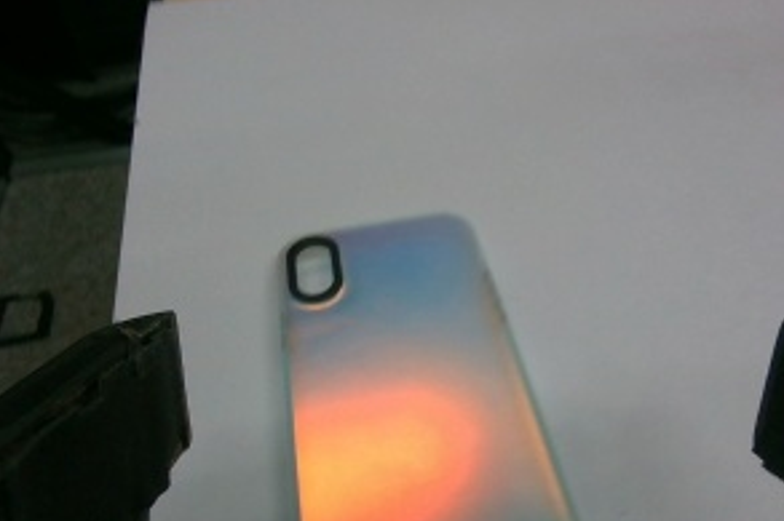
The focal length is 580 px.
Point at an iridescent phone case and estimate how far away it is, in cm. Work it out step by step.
Location: (413, 436)
Opposite edges: (293, 434), (538, 422)
Span in pixels = √((538 - 293)² + (434 - 422)²) = 245 px
True span ≈ 7.6 cm
Depth = focal length × true span / span in pixels = 580 × 7.6 / 245 = 18.0 cm
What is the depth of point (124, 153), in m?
1.273
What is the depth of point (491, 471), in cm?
17.2
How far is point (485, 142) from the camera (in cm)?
26.7
